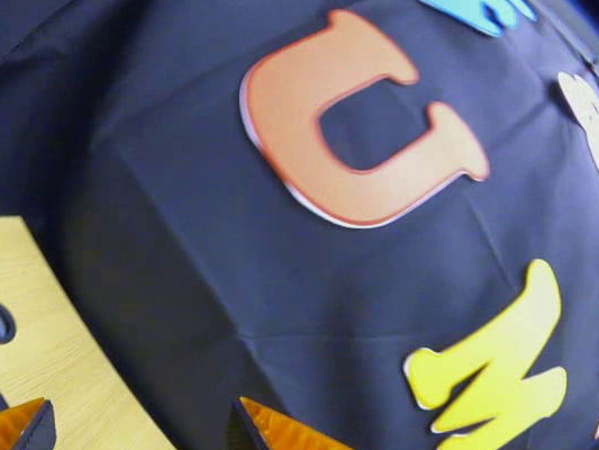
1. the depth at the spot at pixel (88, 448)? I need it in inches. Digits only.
10.0
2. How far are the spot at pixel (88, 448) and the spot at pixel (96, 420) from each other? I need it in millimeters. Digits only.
45
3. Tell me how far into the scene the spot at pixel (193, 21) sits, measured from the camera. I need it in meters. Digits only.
0.415
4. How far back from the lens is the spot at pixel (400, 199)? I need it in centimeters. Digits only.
44.1
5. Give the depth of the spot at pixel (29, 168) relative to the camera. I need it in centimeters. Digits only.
41.8
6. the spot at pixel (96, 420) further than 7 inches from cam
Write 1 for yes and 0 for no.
1
